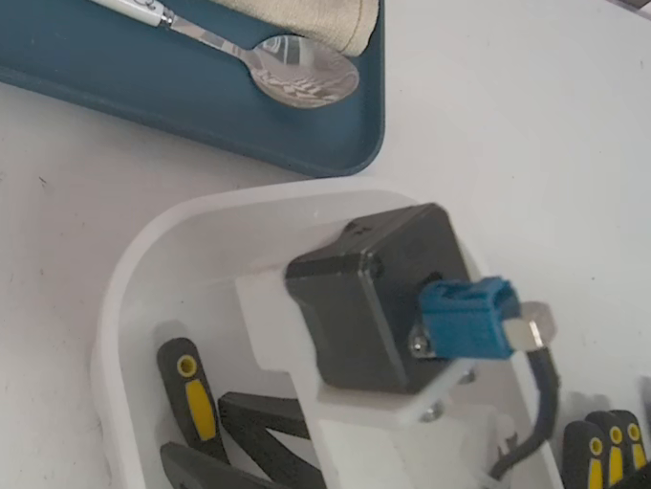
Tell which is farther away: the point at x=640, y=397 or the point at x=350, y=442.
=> point at x=640, y=397
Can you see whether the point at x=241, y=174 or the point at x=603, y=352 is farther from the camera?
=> point at x=603, y=352
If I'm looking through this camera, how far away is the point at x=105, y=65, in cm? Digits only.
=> 29.5
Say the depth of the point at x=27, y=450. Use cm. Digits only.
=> 22.9
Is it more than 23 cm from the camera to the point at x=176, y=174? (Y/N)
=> Y
